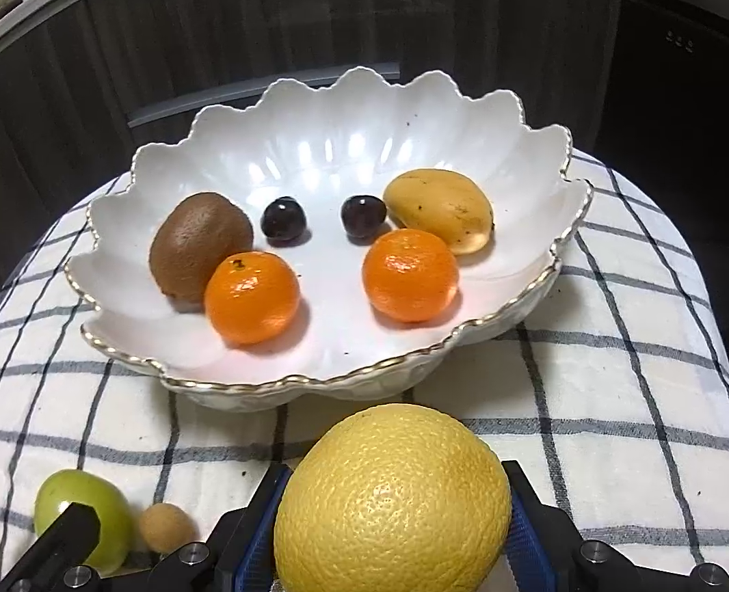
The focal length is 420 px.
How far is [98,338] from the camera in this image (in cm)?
14.7

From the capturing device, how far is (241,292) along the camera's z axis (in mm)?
190

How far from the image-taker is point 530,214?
21.6 centimetres

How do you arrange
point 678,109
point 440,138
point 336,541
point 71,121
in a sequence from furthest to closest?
point 71,121, point 678,109, point 440,138, point 336,541

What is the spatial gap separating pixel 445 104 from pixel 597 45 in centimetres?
61.7

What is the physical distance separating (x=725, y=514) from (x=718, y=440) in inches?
1.57

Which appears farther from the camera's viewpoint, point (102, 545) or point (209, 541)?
point (102, 545)

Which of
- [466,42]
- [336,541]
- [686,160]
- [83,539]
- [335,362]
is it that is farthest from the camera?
[466,42]

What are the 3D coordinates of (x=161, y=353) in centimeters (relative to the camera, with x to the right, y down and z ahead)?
(-9.7, 2.4, 18.3)

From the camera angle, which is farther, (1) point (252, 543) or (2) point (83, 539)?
(2) point (83, 539)

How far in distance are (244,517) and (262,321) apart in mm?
115

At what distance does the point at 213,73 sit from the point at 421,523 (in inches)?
34.49

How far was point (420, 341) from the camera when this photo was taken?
196mm

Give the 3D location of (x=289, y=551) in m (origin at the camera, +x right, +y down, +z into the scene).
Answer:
(-0.017, 0.054, 0.078)

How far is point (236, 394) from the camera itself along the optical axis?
0.419ft

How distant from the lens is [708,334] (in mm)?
191

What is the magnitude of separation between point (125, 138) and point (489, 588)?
1025 mm

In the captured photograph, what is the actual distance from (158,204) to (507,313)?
0.24 m

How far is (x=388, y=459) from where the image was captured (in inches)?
3.35

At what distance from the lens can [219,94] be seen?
2.481 feet

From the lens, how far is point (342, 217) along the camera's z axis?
25.0 centimetres

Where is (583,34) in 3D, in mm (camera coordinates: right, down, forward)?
(395, -520, 613)

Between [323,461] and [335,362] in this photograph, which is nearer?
[323,461]
